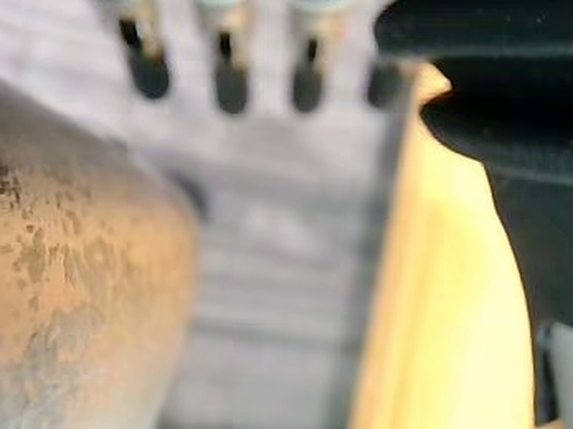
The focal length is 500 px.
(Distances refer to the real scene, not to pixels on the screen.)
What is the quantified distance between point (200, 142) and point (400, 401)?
12.91 inches

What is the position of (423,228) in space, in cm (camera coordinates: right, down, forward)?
(11.2, 1.1, 42.0)

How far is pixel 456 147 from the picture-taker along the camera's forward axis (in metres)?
0.074

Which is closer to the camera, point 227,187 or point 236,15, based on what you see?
point 236,15

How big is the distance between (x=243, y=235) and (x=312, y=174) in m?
0.109

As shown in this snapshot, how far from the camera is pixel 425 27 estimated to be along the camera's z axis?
0.064 m

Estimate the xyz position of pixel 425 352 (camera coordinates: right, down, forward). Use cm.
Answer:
(11.4, 11.4, 42.5)

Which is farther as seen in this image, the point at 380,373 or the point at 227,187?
the point at 227,187

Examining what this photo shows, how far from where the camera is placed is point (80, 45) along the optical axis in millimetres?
515

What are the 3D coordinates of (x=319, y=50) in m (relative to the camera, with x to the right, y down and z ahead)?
(0.010, -0.048, 0.145)

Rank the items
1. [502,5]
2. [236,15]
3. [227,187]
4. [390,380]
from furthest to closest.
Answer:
[227,187], [390,380], [236,15], [502,5]

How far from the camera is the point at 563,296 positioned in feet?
0.256

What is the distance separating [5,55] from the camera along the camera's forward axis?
49.7cm

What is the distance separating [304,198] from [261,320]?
0.494ft

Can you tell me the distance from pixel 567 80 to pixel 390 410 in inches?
15.71

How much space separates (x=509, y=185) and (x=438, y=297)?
1.219 feet

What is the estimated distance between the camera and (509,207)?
78 mm

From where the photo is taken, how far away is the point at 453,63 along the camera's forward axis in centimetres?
7.2

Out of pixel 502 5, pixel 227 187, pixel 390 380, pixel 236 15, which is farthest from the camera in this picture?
pixel 227 187

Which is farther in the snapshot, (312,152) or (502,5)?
(312,152)

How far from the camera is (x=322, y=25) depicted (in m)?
0.136

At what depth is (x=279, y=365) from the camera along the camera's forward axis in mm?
585

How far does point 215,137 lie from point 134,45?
1.337ft
